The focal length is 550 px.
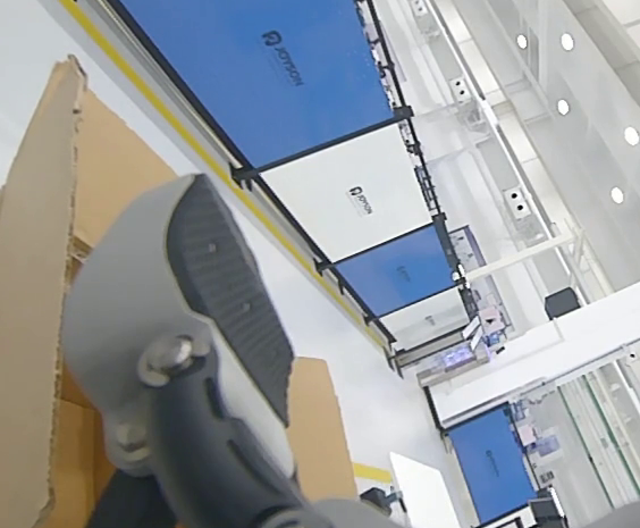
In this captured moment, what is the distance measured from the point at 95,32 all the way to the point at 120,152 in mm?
2297

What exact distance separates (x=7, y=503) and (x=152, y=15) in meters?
2.71

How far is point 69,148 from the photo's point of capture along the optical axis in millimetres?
289

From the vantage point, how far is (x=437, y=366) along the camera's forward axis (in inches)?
249.86

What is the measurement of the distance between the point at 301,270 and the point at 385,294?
1.38 metres

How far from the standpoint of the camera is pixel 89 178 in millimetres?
462

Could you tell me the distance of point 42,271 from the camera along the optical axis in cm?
27.8

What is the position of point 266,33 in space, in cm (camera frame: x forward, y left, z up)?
(274.7, 28.2, 113.2)

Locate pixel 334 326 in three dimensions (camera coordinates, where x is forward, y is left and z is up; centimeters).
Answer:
(453.6, -11.8, -49.2)

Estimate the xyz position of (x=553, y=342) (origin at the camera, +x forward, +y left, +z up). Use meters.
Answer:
(5.609, -2.453, -0.898)

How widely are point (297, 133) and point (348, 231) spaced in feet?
3.87

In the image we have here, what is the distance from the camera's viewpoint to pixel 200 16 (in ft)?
8.62

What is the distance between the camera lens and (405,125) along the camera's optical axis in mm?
3468

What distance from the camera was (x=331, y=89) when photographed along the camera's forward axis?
3.11 m

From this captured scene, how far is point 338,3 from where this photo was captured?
103.84 inches

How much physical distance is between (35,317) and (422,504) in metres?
1.89

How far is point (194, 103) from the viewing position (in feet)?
10.08
